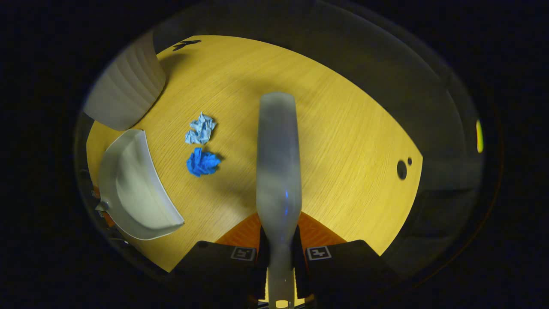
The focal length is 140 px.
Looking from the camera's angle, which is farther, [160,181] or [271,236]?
[160,181]

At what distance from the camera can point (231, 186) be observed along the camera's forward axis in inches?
6.82

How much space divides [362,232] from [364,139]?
19.6cm

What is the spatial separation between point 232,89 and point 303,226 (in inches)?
8.98

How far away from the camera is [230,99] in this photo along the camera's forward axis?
0.184 metres

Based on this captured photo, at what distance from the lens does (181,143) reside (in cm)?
17.2

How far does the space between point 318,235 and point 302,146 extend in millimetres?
133

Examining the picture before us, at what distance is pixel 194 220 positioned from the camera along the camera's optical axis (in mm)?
159

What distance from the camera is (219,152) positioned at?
17.5 cm

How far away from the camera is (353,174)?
19.2 centimetres

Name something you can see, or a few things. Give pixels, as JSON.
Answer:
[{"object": "broom", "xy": [278, 163]}]

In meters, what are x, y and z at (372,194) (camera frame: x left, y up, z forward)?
(-0.174, -0.073, 0.193)

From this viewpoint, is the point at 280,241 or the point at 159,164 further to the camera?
the point at 159,164

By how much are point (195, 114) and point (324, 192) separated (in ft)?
0.774

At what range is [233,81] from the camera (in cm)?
18.8

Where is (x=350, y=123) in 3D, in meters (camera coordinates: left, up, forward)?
(-0.129, 0.068, 0.206)

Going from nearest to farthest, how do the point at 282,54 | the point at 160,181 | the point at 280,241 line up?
the point at 280,241 → the point at 160,181 → the point at 282,54

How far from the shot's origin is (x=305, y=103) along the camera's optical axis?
19.8 cm
